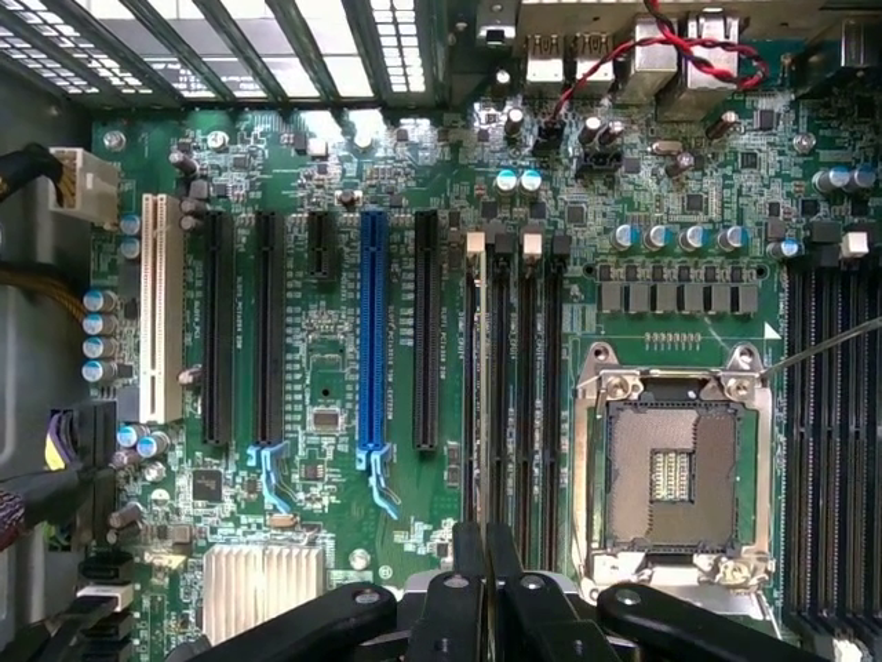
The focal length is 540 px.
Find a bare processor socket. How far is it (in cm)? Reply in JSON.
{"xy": [677, 468], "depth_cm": 20.9}
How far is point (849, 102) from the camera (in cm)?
20.8
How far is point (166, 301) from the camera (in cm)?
20.2
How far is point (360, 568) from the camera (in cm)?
21.3
